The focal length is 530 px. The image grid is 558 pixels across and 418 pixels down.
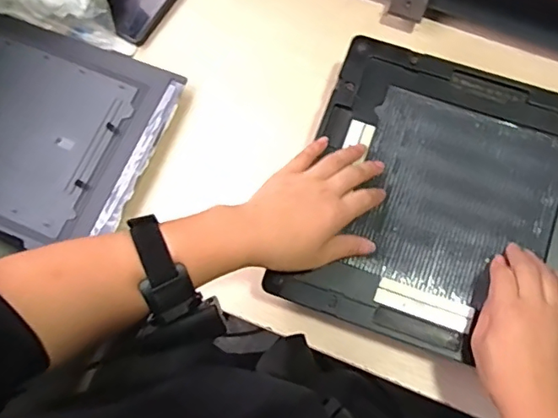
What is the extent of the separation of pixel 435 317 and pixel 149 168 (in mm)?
333

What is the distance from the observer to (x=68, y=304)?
37.5 cm

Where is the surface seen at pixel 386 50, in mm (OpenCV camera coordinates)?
(109, -161, 520)

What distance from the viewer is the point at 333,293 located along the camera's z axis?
1.579ft

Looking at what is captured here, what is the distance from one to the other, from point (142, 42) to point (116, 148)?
0.138 meters

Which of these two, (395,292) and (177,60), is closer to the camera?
(395,292)

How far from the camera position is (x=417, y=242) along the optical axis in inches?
19.20

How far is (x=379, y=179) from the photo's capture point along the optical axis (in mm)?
501

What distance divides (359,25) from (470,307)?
0.344 meters

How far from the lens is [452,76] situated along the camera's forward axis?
1.661ft

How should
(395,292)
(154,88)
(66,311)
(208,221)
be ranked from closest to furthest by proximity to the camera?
1. (66,311)
2. (208,221)
3. (395,292)
4. (154,88)

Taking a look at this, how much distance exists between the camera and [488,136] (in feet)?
1.621

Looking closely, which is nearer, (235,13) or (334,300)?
(334,300)

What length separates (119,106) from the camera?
586 millimetres

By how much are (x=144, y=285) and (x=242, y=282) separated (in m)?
0.168

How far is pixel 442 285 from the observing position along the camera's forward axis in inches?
18.69

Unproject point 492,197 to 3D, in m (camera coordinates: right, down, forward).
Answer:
(0.204, -0.011, 0.485)

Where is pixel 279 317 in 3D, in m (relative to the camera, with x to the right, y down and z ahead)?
(0.003, 0.109, 0.546)

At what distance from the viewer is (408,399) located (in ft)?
4.030

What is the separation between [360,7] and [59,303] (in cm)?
45.4

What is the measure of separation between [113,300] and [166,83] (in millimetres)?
290

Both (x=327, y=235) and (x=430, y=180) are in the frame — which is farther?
(x=430, y=180)

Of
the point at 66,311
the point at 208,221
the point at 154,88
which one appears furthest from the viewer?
the point at 154,88
